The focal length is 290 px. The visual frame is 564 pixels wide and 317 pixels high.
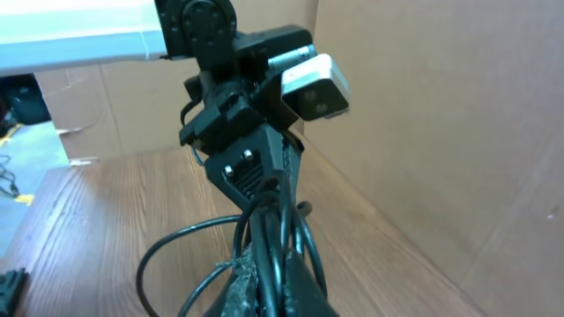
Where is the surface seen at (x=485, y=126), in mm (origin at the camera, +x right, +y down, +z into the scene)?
(323, -49, 446)

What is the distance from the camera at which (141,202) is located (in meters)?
0.724

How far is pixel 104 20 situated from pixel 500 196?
55.3 cm

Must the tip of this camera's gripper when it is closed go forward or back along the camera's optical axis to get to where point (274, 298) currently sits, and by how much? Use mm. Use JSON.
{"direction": "back", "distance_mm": 27}

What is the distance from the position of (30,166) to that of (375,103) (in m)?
2.854

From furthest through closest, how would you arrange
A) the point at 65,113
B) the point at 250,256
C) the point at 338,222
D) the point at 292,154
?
the point at 65,113
the point at 338,222
the point at 292,154
the point at 250,256

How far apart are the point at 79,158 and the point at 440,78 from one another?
3.214ft

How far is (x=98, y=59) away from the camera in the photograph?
0.240 metres

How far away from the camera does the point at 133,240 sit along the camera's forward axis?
0.613 m

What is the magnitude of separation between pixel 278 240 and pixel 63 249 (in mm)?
696

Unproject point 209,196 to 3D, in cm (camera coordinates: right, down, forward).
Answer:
(-18.4, 10.4, 75.0)

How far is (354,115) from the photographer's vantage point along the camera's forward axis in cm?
75.7

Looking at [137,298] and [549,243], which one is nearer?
[549,243]

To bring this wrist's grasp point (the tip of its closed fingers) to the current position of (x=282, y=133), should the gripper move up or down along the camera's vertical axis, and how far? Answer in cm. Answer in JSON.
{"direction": "up", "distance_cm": 5.4}

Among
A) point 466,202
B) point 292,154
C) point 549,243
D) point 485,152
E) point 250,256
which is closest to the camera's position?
point 250,256

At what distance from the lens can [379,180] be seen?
2.304 feet

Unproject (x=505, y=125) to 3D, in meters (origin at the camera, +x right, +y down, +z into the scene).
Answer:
(0.334, -0.047, 0.419)

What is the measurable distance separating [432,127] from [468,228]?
0.627 ft

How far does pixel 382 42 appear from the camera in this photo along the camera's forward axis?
62.5 cm

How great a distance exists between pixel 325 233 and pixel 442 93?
0.368 m

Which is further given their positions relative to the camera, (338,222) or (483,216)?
(338,222)

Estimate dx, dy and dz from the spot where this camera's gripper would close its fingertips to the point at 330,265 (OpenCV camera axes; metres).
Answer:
(0.102, 0.181, 0.474)

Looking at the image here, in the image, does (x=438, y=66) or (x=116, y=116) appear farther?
(x=116, y=116)

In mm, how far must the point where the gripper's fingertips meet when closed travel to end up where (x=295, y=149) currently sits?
150

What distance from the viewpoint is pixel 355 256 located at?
0.589 meters

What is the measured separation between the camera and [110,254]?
1.910ft

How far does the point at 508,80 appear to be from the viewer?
1.332ft
